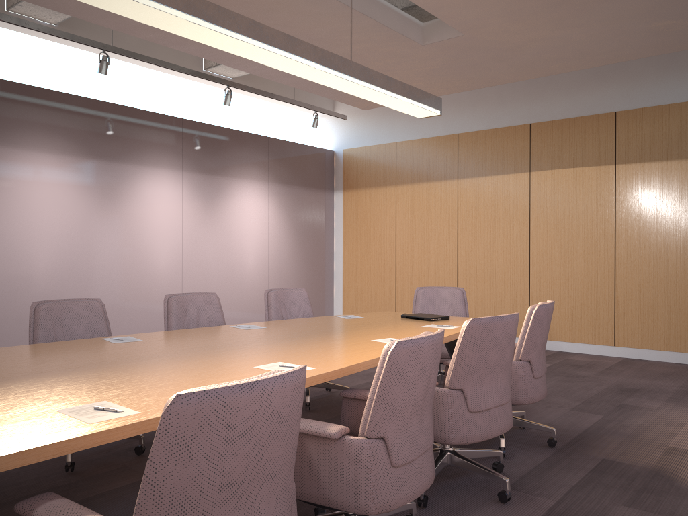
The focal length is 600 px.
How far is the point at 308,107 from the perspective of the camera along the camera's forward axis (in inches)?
307

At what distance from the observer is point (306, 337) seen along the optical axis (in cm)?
363

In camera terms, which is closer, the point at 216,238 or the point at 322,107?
the point at 216,238

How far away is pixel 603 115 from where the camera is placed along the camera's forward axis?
7.48 metres

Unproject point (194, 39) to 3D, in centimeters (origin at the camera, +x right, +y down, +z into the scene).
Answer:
(-80, -116, 317)

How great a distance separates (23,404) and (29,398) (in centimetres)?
9

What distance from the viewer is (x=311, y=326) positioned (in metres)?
4.18

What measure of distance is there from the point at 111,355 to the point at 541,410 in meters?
3.41

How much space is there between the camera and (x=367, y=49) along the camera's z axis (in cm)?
533

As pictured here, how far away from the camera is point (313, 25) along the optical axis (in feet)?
15.7

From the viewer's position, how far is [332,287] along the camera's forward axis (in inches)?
401

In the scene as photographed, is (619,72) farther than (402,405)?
Yes

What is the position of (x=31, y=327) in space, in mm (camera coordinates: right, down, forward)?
(-1978, 441, 3776)

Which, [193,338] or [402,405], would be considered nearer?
[402,405]

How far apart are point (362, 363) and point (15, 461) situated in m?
1.59

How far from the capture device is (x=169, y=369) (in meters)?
2.62

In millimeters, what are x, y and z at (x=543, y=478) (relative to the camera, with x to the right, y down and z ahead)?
(1119, 1240, 3348)

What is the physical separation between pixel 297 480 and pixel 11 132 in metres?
5.51

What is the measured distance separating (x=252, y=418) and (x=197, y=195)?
6883 mm

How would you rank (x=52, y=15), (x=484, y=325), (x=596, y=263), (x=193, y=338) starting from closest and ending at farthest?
(x=484, y=325) → (x=193, y=338) → (x=52, y=15) → (x=596, y=263)

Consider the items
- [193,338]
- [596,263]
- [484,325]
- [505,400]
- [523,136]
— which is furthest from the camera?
[523,136]

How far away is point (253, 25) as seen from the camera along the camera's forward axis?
325 cm

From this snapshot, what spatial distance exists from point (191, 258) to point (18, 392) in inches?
229
